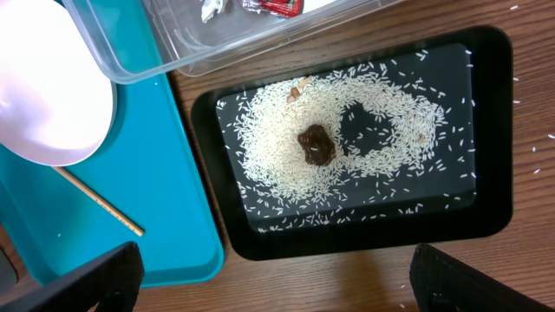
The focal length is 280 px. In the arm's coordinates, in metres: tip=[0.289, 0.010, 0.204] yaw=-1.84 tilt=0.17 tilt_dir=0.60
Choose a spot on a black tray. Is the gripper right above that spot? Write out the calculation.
Black tray: pixel (477, 217)
Spot straight below the gripper: (302, 126)
Gap right in the image ~ 0.183 m
Gap up in the image ~ -0.087 m
Image right, in the arm's axes = (cos(yaw), sin(yaw)) = (cos(-1.84), sin(-1.84)) = (-0.266, -0.964)
Image up, in the arm's axes = (-sin(yaw), cos(yaw)) = (0.964, -0.266)
Move = gap right * image right + gap up * image up = 0.183 * (-0.266, -0.964) + (-0.087) * (0.964, -0.266) = (-0.133, -0.153) m
Goal = tip + move = (0.289, 0.010) + (-0.133, -0.153) = (0.156, -0.143) m
Length of the move = sqrt((-0.133)**2 + (-0.153)**2) = 0.203 m
Lined up (within 0.02 m)? 0.203 >= 0.02, so no
